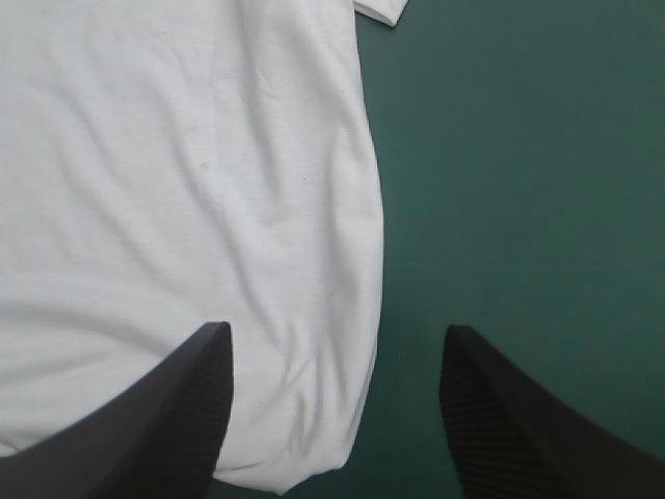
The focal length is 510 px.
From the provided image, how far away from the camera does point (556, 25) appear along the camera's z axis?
323 millimetres

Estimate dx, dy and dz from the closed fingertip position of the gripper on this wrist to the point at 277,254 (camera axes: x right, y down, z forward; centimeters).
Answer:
(-3.3, -1.5, 18.4)

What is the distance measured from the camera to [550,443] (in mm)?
73

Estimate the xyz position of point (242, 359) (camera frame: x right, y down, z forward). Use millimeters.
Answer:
(-52, 79, 304)

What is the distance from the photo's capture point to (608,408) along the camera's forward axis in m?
0.296

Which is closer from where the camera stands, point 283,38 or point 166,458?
point 166,458

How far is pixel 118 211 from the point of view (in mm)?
317

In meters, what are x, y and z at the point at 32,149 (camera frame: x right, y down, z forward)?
(-0.187, -0.048, 0.325)

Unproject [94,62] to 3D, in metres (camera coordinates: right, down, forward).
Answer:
(-0.151, -0.104, 0.330)

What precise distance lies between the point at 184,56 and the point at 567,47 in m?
0.240

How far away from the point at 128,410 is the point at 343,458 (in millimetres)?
234

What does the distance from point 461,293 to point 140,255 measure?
19.5 centimetres

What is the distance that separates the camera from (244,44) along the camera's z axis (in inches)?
12.90

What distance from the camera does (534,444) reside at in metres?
0.073

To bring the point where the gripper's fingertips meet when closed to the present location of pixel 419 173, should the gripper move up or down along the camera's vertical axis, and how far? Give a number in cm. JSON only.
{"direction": "up", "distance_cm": 6.4}

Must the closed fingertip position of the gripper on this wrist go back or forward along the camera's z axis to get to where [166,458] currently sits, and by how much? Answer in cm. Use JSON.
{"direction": "back", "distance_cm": 4.3}

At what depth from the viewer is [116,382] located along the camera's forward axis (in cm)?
30.7

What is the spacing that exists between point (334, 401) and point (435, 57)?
8.55 inches

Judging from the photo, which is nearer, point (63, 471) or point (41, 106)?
point (63, 471)

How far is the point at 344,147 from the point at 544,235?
0.431 feet

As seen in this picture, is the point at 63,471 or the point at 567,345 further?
the point at 567,345

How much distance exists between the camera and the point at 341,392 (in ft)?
0.952

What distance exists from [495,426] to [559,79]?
286 mm

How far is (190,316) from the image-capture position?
0.304 meters

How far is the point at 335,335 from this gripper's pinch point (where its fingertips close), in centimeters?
17.8
